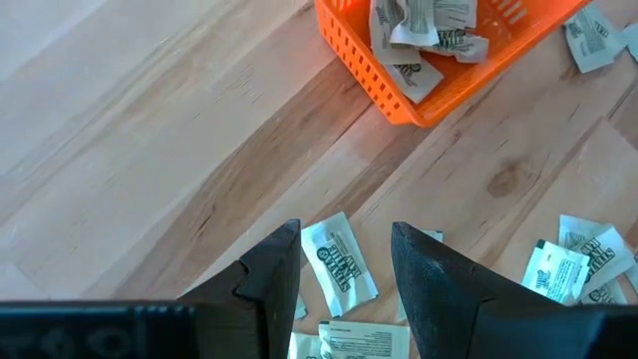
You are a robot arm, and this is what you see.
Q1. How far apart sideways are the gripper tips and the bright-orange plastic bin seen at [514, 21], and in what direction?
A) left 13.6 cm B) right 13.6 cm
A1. B) right 13.6 cm

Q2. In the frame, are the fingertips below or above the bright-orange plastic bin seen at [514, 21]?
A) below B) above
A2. A) below

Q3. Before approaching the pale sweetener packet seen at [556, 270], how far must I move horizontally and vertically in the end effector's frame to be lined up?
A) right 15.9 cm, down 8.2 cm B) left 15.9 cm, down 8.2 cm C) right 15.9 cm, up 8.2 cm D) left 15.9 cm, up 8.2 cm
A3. A) right 15.9 cm, down 8.2 cm

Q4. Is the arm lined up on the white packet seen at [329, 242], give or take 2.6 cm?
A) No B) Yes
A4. A) No

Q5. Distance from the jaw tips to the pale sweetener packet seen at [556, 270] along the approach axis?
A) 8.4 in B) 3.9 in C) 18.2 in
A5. B) 3.9 in

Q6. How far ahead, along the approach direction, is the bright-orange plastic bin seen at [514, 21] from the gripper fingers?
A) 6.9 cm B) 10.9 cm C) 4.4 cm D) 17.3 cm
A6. D) 17.3 cm

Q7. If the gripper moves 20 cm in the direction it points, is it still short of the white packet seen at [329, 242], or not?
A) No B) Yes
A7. A) No

